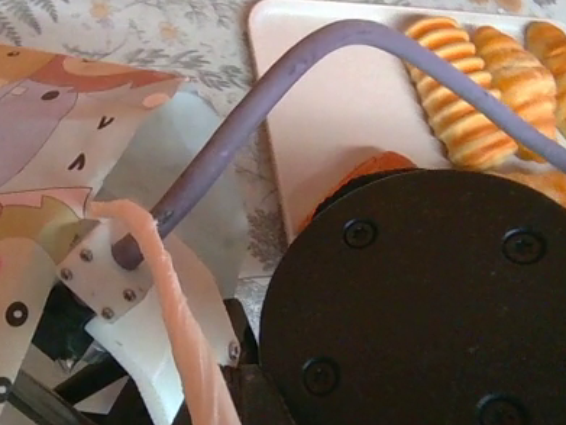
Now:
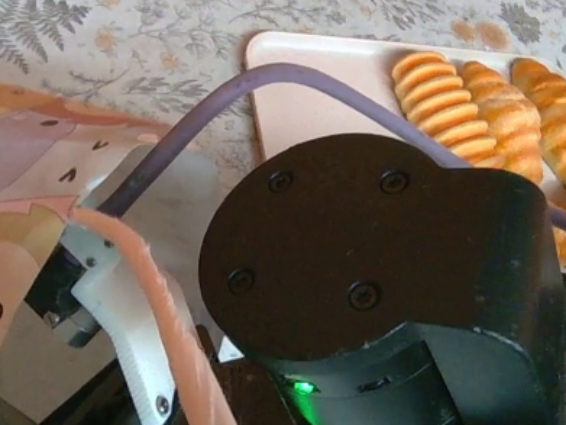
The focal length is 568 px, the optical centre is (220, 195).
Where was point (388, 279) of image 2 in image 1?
moved
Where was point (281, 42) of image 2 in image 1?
[286, 9]
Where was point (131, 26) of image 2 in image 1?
out of view
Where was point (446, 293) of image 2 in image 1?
moved
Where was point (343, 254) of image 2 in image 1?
moved
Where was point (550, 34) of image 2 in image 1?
out of view
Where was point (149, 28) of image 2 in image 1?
out of view
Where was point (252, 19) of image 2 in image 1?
out of view
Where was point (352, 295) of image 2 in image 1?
moved
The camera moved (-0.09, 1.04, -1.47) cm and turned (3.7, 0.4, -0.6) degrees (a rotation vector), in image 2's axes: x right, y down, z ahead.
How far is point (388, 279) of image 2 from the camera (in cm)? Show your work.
In image 1: it moved, so can't triangulate
Depth ≈ 10.5 cm
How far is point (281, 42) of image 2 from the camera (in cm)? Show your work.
In image 1: (286, 9)
Lens distortion: small
With the camera's turn undone = (286, 9) rotated by (-3.7, -0.4, 0.6) degrees = (283, 50)
Disparity in y = 50 - 42 = 8 px, too small to triangulate
Depth ≈ 53.0 cm
